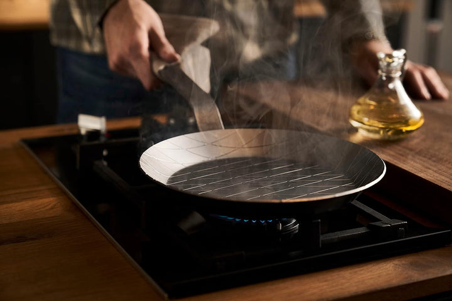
Does a 2 inches opening suffice to grasp the glass oil bottle across its width? Answer yes or no. Answer: No.
Can you see whether the pan rim or the glass oil bottle is farther from the camera? Answer in a sentence. Answer: In terms of distance to the camera, between the pan rim and the glass oil bottle the larger belongs to the glass oil bottle.
Not the pixel distance, the real one: how far is the pan rim near (273,199) from the gas burner near (258,225)? Round it. Answer in a sentence. Answer: From the pan rim near (273,199) to the gas burner near (258,225) it is 2 inches.
At what distance from the camera does the frying pan near (254,162) appear? Round it. Answer in a sentence. Answer: Relative to the camera, the frying pan near (254,162) sits at a depth of 48 inches.
What depth does the camera see the gas burner near (258,225) at? Round it. Answer in a sentence. Answer: The camera is separated from the gas burner near (258,225) by 41 inches.
